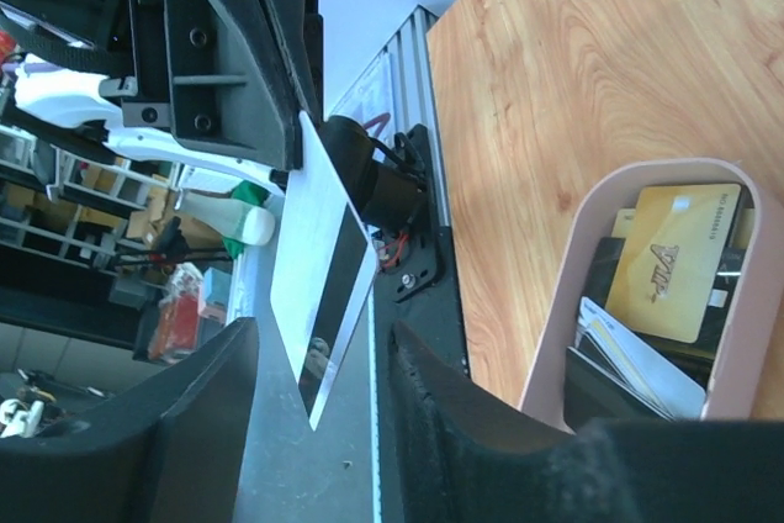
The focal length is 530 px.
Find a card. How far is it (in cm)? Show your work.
Position in the image: (677, 237)
Opposite edges: (647, 333), (694, 185)
Span in pixels = sqrt((694 - 647)^2 + (333 - 185)^2) = 155 px
True span: about 8.5 cm
Depth = focal length * true span / span in pixels = 530 * 8.5 / 155 = 29.1 cm
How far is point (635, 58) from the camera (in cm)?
37.5
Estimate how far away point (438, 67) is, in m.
0.613
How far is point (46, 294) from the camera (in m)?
4.416
